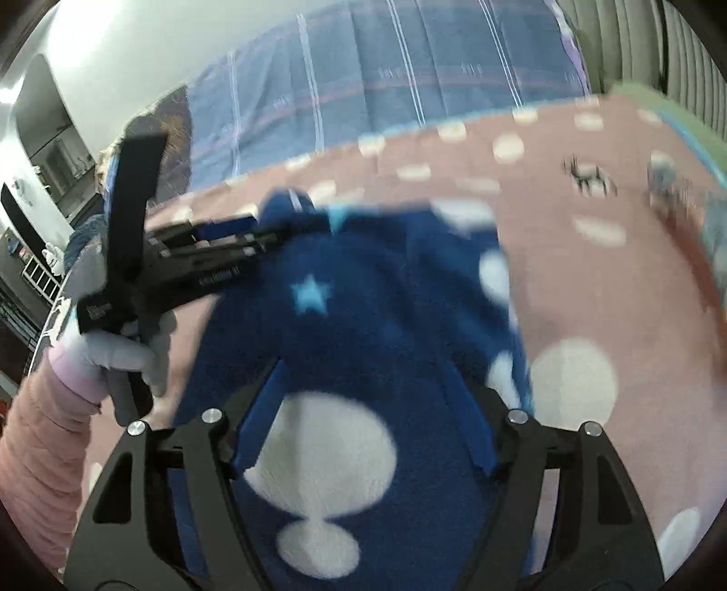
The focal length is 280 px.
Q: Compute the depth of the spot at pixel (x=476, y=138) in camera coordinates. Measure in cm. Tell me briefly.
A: Roughly 51 cm from the viewpoint.
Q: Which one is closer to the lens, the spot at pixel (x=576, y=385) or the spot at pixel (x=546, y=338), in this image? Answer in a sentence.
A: The nearer one is the spot at pixel (x=576, y=385).
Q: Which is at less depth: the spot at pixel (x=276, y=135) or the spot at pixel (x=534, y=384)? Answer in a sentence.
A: The nearer one is the spot at pixel (x=534, y=384).
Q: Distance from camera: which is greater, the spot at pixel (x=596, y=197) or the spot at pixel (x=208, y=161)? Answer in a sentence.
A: The spot at pixel (x=208, y=161), it's more distant.
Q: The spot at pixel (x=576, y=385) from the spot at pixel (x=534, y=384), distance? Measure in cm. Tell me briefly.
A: 3 cm
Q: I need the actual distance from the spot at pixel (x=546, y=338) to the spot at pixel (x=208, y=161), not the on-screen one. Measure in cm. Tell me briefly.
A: About 109 cm, straight-line.
